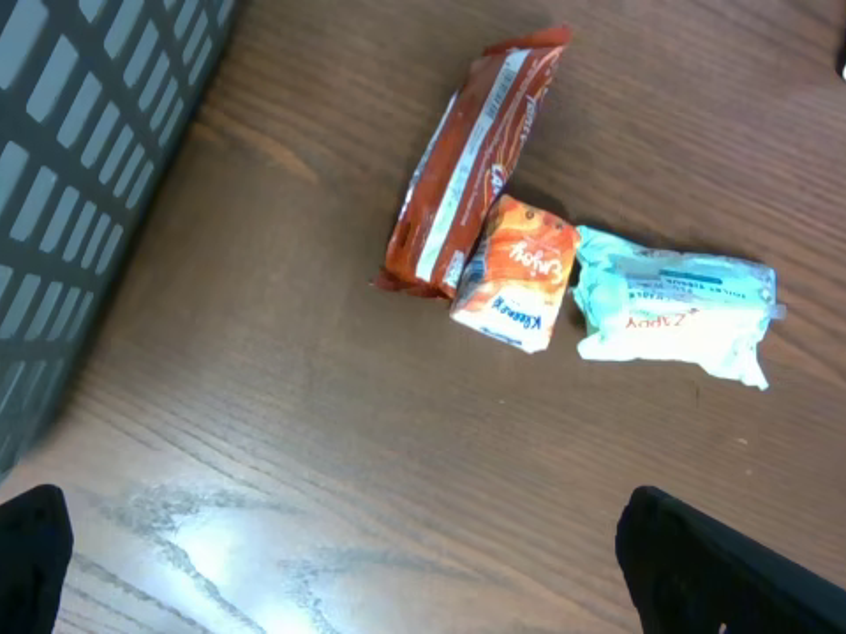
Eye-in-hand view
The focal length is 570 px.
For alignment with the orange-brown packet at (467,164), how should the TCP move sideways and vertically in the tool frame?
[A] left 69 millimetres / up 10 millimetres [B] right 69 millimetres / up 10 millimetres
[B] right 69 millimetres / up 10 millimetres
how much left or right till im lined up with the orange packet at (519,270)
[A] right 95 millimetres [B] left 95 millimetres
[A] right 95 millimetres
How much approach distance remains between the fingertips and the orange-brown packet at (467,164)?
[A] 388 millimetres [B] 156 millimetres [C] 246 millimetres [D] 613 millimetres
[C] 246 millimetres
Depth to the orange packet at (519,270), please.
[A] 578 millimetres [B] 1096 millimetres [C] 305 millimetres [D] 161 millimetres
[C] 305 millimetres
